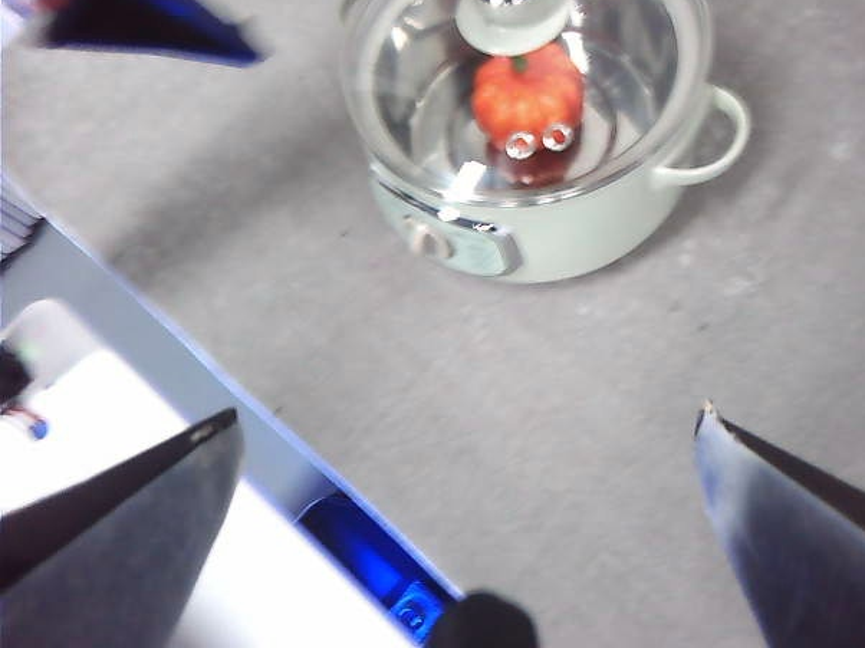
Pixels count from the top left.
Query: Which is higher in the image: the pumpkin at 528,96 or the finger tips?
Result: the pumpkin at 528,96
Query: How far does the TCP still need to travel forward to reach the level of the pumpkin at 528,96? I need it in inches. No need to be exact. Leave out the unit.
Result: 14
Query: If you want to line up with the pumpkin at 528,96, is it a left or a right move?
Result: right
